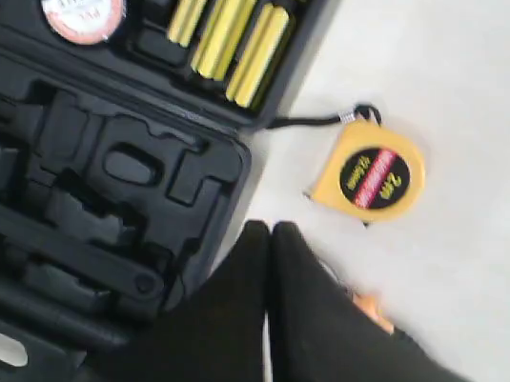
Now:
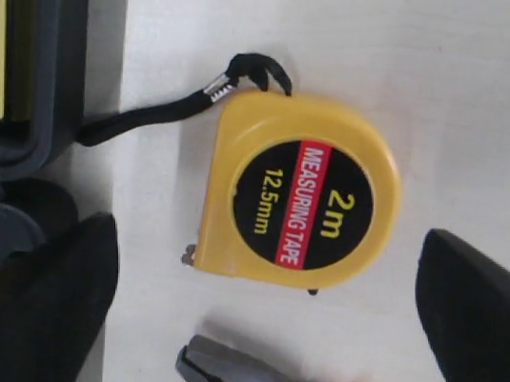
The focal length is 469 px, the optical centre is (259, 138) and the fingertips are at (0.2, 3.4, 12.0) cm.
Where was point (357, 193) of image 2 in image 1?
[403, 177]
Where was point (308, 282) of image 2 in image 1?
[366, 217]
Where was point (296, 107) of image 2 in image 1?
[383, 131]
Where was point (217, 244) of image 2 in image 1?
[327, 188]
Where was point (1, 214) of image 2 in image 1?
[230, 148]
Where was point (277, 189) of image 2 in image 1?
[364, 168]
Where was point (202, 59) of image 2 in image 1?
[339, 100]
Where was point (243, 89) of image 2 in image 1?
[357, 118]
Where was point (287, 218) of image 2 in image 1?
[365, 183]
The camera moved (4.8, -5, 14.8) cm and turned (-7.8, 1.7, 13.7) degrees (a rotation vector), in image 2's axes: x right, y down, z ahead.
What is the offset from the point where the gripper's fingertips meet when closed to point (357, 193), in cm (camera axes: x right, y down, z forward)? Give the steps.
Match in image 1: (403, 177)
Lens distortion: small
Corrected for the turn = (403, 177) rotated by (7.8, -1.7, -13.7) degrees = (386, 80)
Disparity in y = 80 − 193 = -113 px
Pixels from centre = 80 − 138 = -58 px
Depth = (focal length × move down − pixels from centre × move ahead) / disparity = (469 × (-5) − (-58) × 14.8) / (-113) = (-2345 − (-858.4)) / (-113) = -1486.6 / (-113) = 13.2 cm
Right of the camera = (x − centre x) × depth / focal length = (357 − 259) × 13.2 / 469 = 2.8 cm
Down from the camera = (y − centre y) × depth / focal length = (193 − 138) × 13.2 / 469 = 1.5 cm
From the fingertips = (right, down, depth) − fingertips = (2.8, 1.5, 13.2) − (0.2, 3.4, 12.0) = (2.6, -1.9, 1.2) cm
Between the fingers? no
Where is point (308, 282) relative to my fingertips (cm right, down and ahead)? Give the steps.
Match in image 1: (366, 217)
Lens distortion: small
Corrected for the turn = (366, 217) rotated by (7.8, -1.7, -13.7) degrees = (358, 127)
Disparity in y = 127 − 282 = -155 px
Pixels from centre = 127 − 138 = -11 px
Depth = (focal length × move down − pixels from centre × move ahead) / disparity = (469 × (-5) − (-11) × 14.8) / (-155) = (-2345 − (-162.8)) / (-155) = -2182.2 / (-155) = 14.1 cm
Right of the camera = (x − centre x) × depth / focal length = (308 − 259) × 14.1 / 469 = 1.5 cm
Down from the camera = (y − centre y) × depth / focal length = (282 − 138) × 14.1 / 469 = 4.3 cm
From the fingertips = (right, down, depth) − fingertips = (1.5, 4.3, 14.1) − (0.2, 3.4, 12.0) = (1.3, 0.9, 2.1) cm
Between the fingers? no
